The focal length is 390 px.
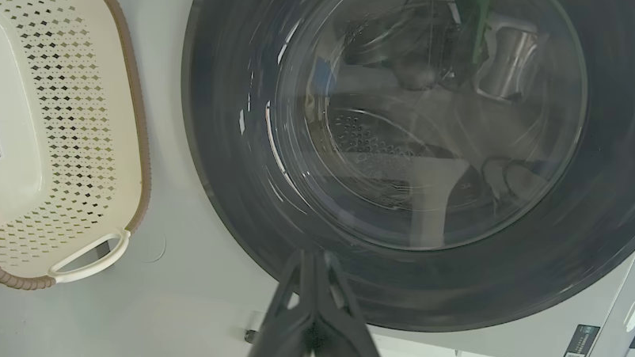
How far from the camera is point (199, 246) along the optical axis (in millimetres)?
505

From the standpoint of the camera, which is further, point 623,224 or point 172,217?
point 172,217

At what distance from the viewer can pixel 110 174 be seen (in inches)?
18.76

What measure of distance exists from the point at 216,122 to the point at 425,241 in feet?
0.874

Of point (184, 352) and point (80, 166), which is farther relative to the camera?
point (184, 352)

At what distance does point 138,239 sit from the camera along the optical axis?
1.724 ft

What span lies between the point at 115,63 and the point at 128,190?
0.500 ft

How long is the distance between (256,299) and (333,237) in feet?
0.478

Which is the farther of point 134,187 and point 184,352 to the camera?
point 184,352

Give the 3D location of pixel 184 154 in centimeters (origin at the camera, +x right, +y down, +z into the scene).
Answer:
(-15.9, -2.8, 46.1)

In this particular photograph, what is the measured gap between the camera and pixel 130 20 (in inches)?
16.41

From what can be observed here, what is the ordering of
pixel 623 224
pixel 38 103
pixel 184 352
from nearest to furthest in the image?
pixel 623 224 < pixel 38 103 < pixel 184 352

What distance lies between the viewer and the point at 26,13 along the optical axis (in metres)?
0.392

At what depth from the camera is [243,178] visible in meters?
0.436

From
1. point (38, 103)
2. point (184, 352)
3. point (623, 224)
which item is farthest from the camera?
point (184, 352)

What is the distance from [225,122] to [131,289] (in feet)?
1.067

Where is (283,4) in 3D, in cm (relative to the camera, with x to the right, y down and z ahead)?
(-3.4, -16.7, 38.3)

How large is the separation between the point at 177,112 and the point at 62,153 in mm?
164

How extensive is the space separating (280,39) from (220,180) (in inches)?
6.38

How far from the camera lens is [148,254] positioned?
53.2cm

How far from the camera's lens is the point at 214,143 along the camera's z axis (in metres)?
0.419

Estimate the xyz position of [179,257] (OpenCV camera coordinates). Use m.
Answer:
(-0.190, 0.109, 0.521)

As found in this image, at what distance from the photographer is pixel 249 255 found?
1.469 feet
